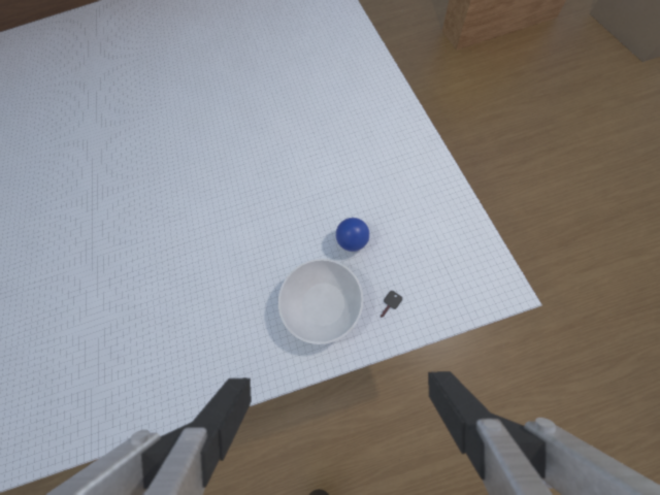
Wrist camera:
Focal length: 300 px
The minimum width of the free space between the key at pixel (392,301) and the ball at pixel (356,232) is 8 cm.
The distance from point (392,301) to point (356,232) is 12 cm.
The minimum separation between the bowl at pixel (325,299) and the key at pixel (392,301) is 4 cm.
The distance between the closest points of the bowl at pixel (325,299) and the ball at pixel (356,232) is 3 cm.
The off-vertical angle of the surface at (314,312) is 89 deg.
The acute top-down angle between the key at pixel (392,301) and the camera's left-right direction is 52 deg.
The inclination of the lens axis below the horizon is 67 deg.
